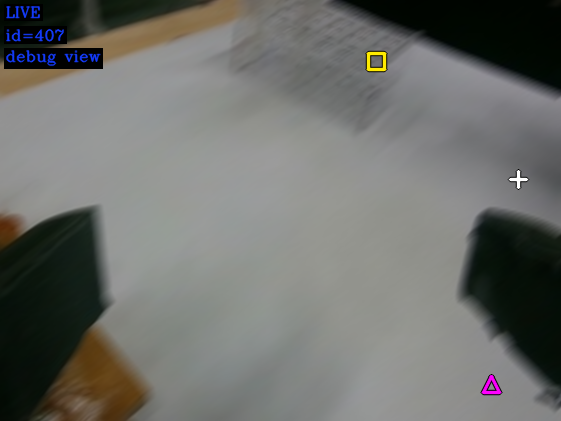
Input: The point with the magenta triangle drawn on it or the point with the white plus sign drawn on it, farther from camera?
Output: the point with the white plus sign drawn on it
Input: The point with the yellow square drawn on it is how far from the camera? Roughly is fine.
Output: 0.33m
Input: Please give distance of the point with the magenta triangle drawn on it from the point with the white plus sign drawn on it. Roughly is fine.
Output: 0.21m
